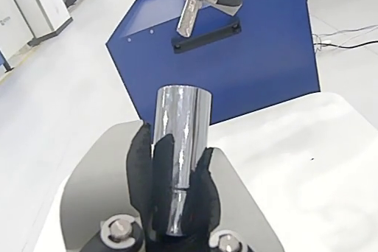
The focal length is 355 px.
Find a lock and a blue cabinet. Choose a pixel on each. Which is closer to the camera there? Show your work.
Lock: pixel (182, 163), depth ≈ 11.6 cm
Blue cabinet: pixel (225, 47), depth ≈ 71.2 cm
Depths: 11.6 < 71.2
Closer to the camera: lock
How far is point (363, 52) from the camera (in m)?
2.045
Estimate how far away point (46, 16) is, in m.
6.106
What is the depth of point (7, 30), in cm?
550.9
